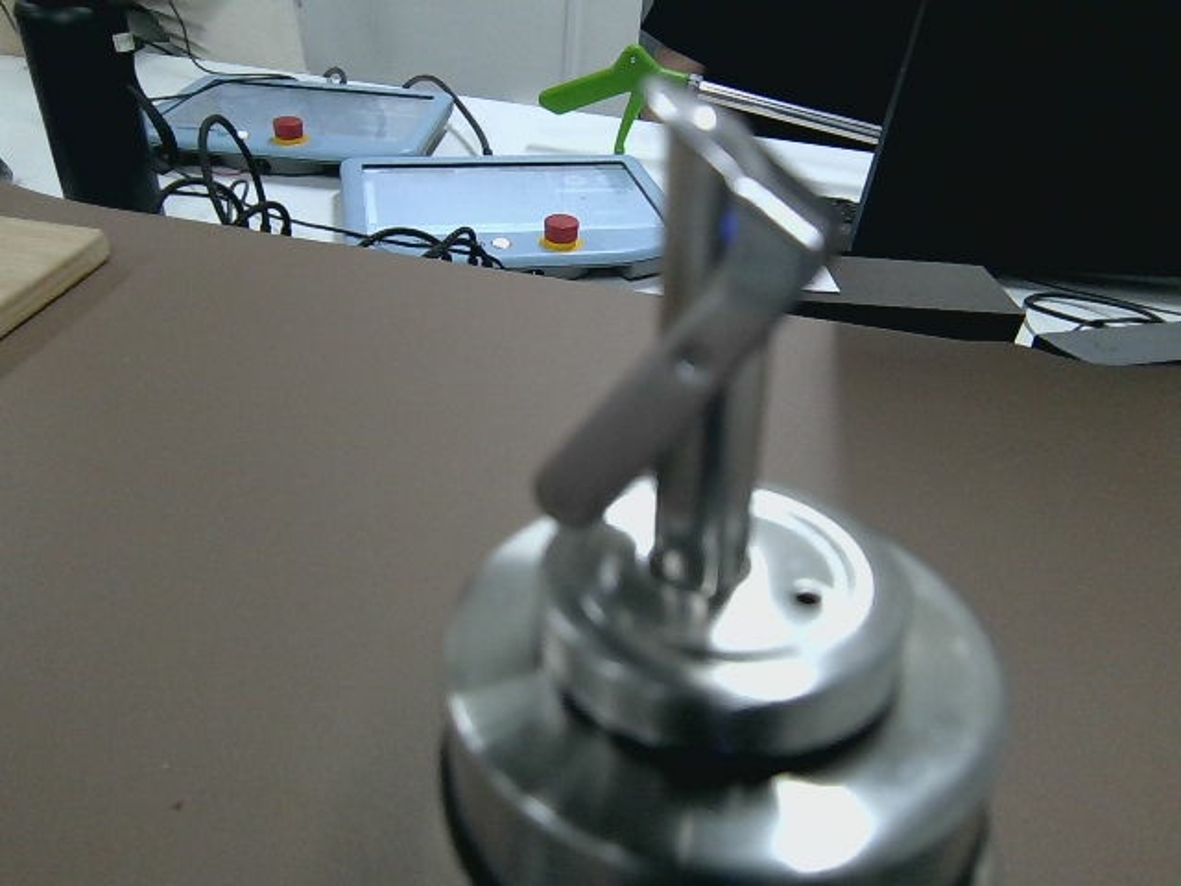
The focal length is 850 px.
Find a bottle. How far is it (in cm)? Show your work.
Location: (80, 47)
Opposite edges: (43, 117), (141, 91)
Size in pixels = √((141 - 43)² + (117 - 91)²) = 101 px
Real size ≈ 7.2 cm
Distance = focal length × real size / size in pixels = 850 × 7.2 / 101 = 60.6 cm
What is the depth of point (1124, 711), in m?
0.284
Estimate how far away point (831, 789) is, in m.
0.147
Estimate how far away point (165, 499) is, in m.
0.322
